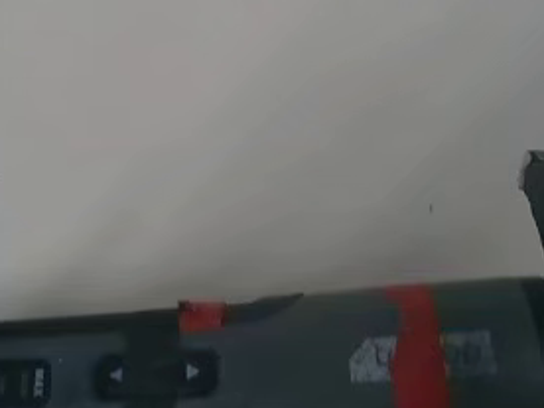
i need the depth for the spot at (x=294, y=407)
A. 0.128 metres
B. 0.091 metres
A

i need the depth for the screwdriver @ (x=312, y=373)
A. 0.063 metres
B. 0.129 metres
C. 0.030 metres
B

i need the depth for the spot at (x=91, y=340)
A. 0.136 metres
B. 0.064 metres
A

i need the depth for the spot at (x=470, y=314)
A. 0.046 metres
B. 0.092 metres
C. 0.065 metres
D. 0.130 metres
D

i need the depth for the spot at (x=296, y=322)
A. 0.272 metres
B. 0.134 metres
B

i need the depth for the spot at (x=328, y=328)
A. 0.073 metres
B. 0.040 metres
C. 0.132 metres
C

